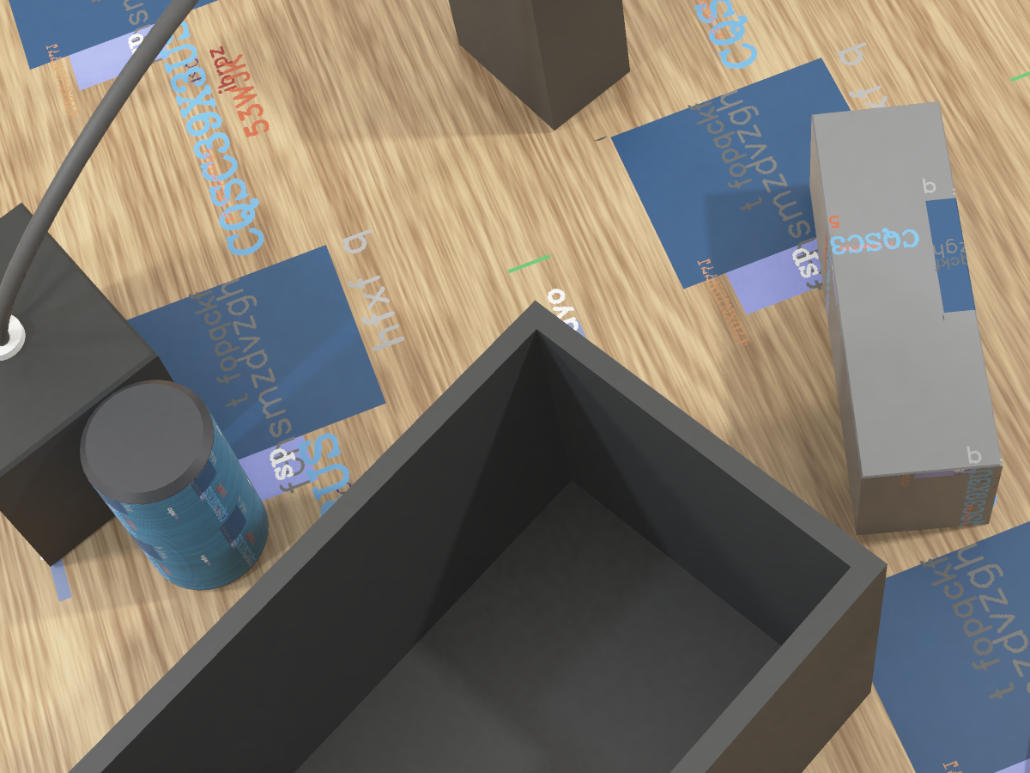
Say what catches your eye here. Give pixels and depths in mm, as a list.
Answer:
- box [902, 321]: 973 mm

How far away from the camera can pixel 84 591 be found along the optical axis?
3.414 feet

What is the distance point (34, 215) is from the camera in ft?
2.851

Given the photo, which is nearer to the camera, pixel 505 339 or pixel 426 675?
pixel 505 339

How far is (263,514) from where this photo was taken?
1032 mm

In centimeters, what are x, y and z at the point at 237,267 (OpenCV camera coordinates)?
(-15.9, -6.8, 112.1)

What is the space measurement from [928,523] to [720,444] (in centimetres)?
19.3

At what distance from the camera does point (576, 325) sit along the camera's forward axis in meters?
1.078

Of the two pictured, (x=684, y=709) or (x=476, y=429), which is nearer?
(x=476, y=429)

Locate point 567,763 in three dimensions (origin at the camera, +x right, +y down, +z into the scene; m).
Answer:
(0.026, 0.186, 0.963)

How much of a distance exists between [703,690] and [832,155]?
11.24 inches

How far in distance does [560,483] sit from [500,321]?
0.111 meters

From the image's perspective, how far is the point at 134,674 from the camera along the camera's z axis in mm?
1016

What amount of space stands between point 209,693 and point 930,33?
580 mm

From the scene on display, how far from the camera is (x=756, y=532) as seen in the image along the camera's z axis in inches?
34.36

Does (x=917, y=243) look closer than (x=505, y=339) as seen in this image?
No

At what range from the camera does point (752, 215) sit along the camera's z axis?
1.096 metres

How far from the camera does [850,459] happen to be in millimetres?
995
